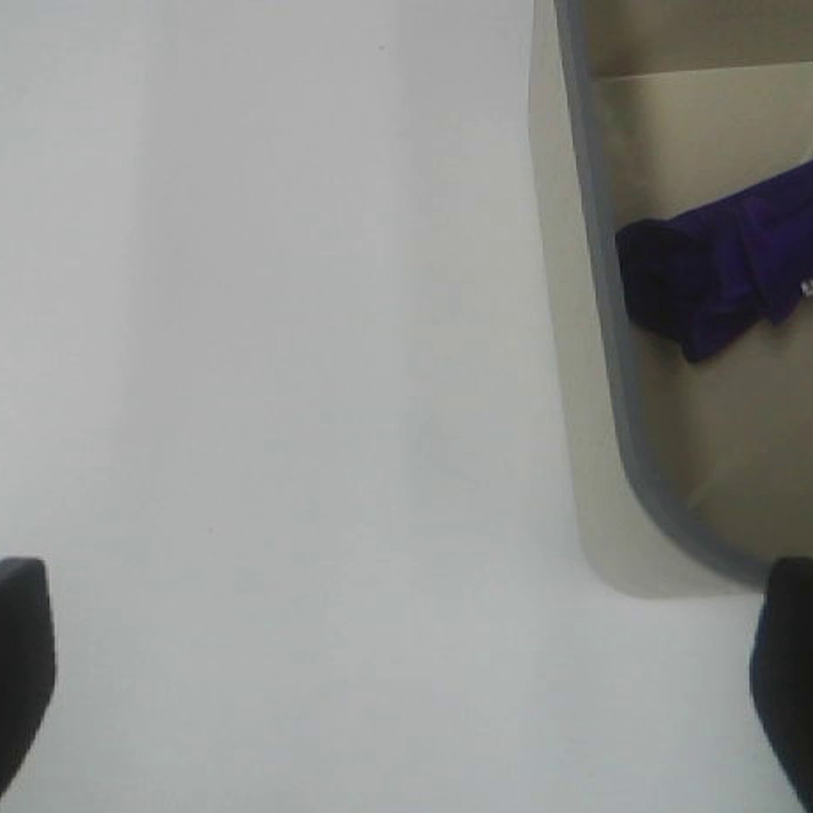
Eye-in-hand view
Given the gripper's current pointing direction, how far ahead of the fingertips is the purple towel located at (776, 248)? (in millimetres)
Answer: 302 mm along the approach axis.
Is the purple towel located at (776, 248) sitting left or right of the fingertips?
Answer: It's right for the purple towel located at (776, 248).
